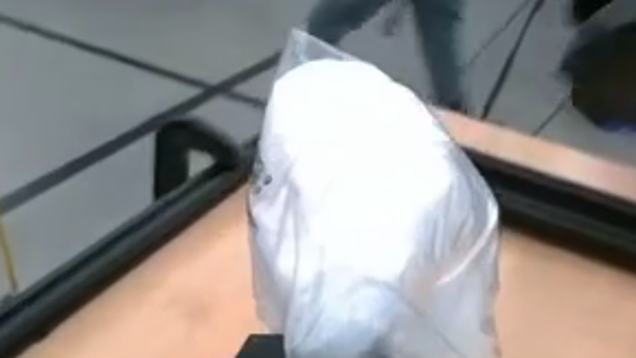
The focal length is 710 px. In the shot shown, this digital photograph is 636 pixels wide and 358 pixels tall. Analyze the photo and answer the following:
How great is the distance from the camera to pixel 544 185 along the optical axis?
0.556 metres

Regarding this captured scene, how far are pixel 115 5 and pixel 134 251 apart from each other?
3.335 meters

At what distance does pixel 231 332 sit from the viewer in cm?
39.3

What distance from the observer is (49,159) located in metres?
2.191

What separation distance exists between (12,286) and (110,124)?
924mm

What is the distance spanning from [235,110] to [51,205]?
0.889 meters

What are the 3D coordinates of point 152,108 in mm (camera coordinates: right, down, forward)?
(-614, -257, 2592)

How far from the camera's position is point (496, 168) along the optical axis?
57.3 cm

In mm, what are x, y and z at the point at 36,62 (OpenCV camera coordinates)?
(-1150, -474, 2823)

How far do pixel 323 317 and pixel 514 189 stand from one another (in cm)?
49.7

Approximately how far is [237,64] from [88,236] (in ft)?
4.471

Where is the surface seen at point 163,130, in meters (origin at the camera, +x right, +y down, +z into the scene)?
(-0.120, -0.037, 0.543)

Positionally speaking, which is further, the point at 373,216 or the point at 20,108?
the point at 20,108

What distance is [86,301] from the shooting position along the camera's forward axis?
39.6cm

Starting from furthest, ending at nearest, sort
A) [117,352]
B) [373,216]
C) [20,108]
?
[20,108]
[117,352]
[373,216]

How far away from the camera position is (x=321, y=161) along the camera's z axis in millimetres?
99

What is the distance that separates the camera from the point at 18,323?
1.139ft

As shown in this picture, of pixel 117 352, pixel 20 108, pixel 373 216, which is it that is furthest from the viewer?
pixel 20 108

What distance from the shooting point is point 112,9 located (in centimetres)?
346.8

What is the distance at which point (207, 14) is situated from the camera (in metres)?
3.556

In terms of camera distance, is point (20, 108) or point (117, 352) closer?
point (117, 352)

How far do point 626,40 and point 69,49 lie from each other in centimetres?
307.3
